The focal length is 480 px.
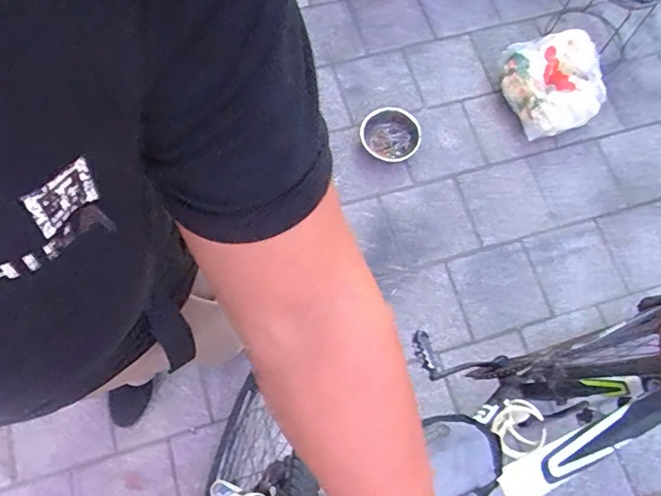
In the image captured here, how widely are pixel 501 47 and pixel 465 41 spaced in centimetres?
15.0

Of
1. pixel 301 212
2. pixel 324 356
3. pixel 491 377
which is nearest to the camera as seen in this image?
pixel 301 212

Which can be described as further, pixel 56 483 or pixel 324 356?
pixel 56 483

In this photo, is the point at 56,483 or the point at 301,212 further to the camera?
the point at 56,483

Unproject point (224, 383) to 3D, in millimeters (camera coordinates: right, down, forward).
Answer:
(-284, 363, 1293)

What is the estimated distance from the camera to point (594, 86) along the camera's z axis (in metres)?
1.447

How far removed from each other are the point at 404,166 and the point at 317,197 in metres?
1.326

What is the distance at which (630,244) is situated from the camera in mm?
1446

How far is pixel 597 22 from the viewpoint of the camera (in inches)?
64.85

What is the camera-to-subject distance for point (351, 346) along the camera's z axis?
0.888 ft

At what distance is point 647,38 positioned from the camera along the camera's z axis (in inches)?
69.36

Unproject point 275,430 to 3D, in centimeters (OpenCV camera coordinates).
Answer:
(-13.0, 43.3, 114.5)

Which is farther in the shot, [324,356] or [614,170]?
[614,170]

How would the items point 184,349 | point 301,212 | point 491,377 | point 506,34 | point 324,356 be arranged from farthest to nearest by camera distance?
point 506,34 > point 491,377 > point 184,349 > point 324,356 > point 301,212

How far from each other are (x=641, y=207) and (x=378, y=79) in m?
0.931

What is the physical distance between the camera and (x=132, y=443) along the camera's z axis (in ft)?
3.964

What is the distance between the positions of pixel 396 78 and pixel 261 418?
3.746ft

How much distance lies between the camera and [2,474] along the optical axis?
119.8 cm

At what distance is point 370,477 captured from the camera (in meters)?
0.282

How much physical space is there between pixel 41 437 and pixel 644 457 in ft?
5.129

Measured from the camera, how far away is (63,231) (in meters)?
0.208

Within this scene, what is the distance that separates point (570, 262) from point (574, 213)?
159mm

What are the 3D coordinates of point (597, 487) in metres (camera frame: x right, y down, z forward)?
(0.680, 0.608, 1.226)
